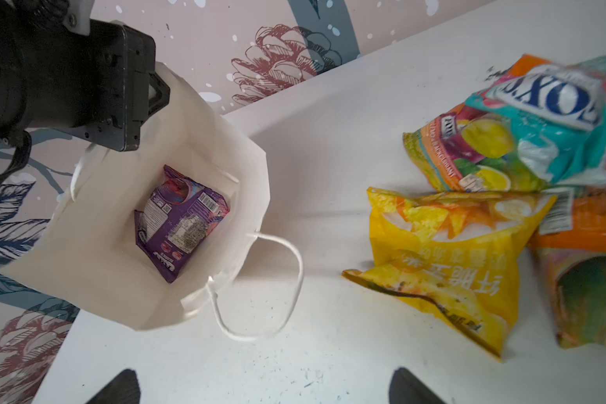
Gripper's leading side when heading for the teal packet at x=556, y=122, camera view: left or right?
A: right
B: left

A: right

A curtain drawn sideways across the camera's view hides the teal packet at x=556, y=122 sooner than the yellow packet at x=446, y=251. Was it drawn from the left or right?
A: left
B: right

B: right

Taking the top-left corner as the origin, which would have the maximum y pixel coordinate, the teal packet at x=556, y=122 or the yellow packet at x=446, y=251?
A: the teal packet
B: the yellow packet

B: the yellow packet

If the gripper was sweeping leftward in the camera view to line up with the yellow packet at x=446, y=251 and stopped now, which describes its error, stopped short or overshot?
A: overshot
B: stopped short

A: overshot

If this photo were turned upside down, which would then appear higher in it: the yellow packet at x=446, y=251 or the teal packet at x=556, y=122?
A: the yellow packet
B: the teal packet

A: the yellow packet

